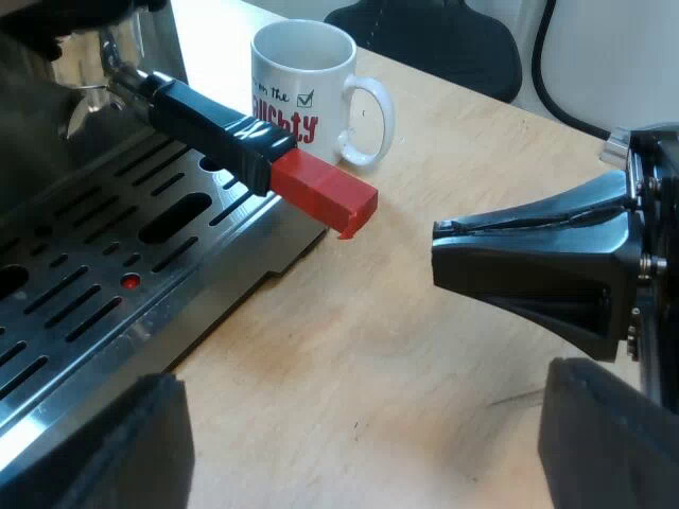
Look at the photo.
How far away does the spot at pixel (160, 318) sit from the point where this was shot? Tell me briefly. 349 mm.
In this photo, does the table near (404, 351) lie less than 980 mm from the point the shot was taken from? Yep.
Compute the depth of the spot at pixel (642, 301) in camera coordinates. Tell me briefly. 214 mm or so.
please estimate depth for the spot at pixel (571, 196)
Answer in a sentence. Its depth is about 242 mm.
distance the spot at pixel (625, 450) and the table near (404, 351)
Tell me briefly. approx 329 mm
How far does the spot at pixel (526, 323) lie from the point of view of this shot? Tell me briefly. Around 443 mm.
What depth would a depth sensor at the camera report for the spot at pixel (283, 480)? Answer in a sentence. I'd say 348 mm.
